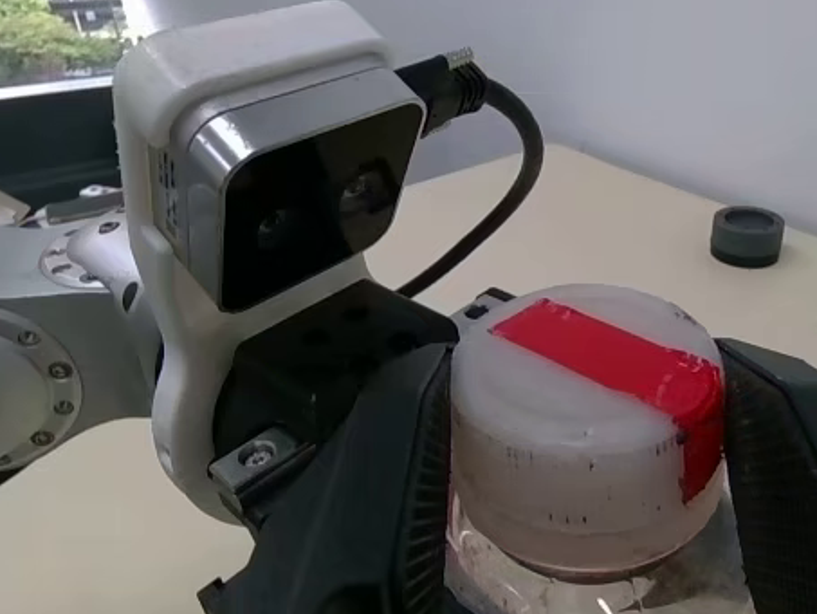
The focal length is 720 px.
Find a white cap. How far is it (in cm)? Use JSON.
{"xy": [587, 470], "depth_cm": 8.5}
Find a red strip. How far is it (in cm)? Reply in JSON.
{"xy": [680, 383], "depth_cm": 9.2}
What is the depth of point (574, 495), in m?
0.09
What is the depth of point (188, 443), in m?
0.15
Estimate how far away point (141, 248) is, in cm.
12.7
